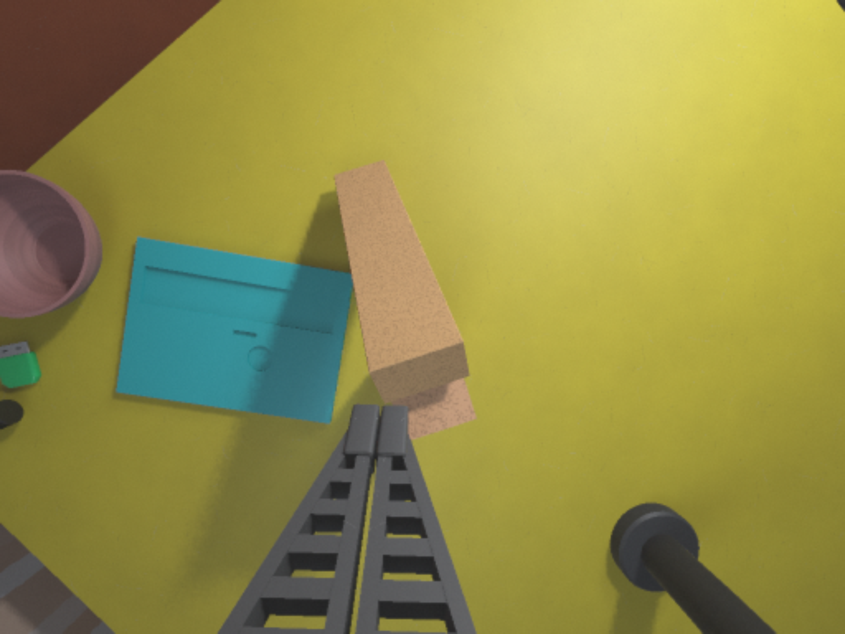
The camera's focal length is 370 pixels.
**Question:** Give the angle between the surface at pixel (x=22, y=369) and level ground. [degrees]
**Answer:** 2

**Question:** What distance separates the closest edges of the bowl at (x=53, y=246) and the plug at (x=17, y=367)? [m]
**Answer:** 0.05

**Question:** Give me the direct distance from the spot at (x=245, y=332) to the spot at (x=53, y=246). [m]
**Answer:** 0.20

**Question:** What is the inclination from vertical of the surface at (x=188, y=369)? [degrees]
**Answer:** 90

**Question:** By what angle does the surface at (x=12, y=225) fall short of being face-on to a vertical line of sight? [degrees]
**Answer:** 48

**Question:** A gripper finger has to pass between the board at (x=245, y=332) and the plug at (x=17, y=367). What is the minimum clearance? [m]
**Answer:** 0.08

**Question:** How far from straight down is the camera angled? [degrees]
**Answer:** 4

